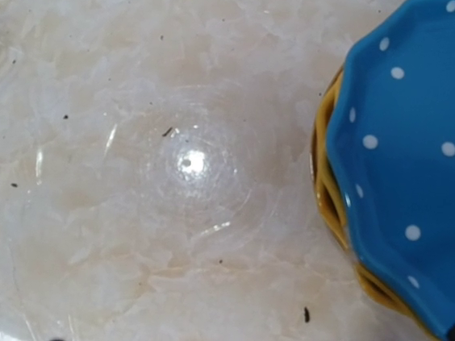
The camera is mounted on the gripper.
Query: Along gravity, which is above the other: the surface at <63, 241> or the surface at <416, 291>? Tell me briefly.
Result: The surface at <416, 291> is higher.
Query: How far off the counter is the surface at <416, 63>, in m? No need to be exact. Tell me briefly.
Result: Its height is 0.06 metres.
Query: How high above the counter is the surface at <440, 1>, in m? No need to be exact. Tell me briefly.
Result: Its height is 0.07 metres.
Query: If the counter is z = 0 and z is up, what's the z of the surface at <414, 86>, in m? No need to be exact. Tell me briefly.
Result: Its height is 0.06 metres.
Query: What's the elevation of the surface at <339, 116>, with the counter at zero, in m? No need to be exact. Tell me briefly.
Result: It's 0.07 metres up.
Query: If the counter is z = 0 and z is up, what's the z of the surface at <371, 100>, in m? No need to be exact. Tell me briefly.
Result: Its height is 0.06 metres.
